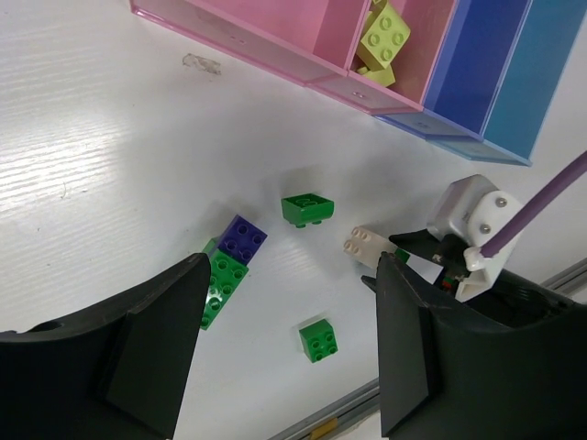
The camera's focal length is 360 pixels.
depth of the white table at (110, 165)
(Unit: centimetres) Just the number. -> 27.8
what is distance of pixel (33, 101) to the camera
(Unit: centimetres) Just the number. -> 25.1
How much distance separates the camera from the long green brick at (220, 289) in centimetres? Just the number. -> 29.4
How far away from the viewer does pixel (474, 219) sit in centimetres? Just the number. -> 20.7
how far away is the dark purple studded brick at (243, 238) from the camera in this shot
(Unit: centimetres) Just the number. -> 30.3
Is pixel (85, 423) nearer the camera than pixel (146, 222) is? Yes or no? -> Yes.
What is the depth value of pixel (304, 330) in centimetres? Just the number. -> 37.8
